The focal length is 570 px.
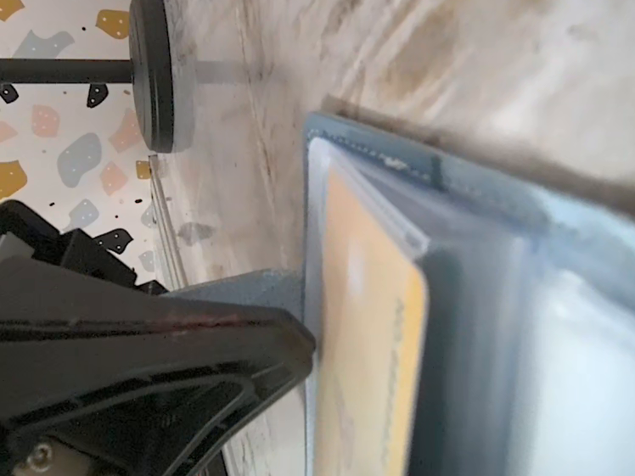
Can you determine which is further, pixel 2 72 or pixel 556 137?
pixel 2 72

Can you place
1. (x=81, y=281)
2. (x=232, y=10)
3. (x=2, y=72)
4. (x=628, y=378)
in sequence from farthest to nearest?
(x=2, y=72) > (x=232, y=10) > (x=81, y=281) > (x=628, y=378)

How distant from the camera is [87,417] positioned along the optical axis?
0.142 meters

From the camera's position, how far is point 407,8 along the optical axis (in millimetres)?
98

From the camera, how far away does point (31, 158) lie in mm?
599

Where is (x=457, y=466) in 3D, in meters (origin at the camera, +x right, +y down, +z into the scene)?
(0.020, 0.031, 0.080)

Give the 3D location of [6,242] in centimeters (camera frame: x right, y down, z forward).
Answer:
(-9.0, 0.1, 17.1)

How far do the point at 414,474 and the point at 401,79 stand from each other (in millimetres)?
62

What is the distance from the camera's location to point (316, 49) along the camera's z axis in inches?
5.54

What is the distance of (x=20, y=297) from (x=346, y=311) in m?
0.082

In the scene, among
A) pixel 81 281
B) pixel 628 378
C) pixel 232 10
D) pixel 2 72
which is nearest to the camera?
pixel 628 378

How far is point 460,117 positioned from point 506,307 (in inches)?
1.14

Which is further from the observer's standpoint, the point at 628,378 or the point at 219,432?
the point at 219,432

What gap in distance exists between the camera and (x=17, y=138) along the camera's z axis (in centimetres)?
58.6

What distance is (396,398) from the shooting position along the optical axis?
0.254 feet

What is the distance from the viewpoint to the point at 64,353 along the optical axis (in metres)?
0.125

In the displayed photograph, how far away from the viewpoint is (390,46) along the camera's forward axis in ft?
0.344

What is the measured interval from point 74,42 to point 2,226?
1.457 feet

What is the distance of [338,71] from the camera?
12.9 cm

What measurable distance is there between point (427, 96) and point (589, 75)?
0.035m

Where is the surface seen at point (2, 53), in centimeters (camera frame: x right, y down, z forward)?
(-28.8, -15.8, 54.7)

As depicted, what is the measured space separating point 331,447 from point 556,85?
7.8 cm
